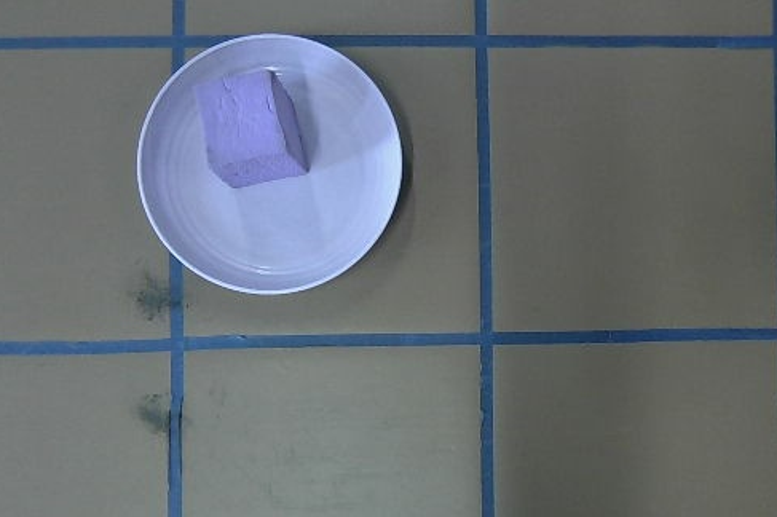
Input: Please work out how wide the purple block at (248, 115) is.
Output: Around 0.067 m.
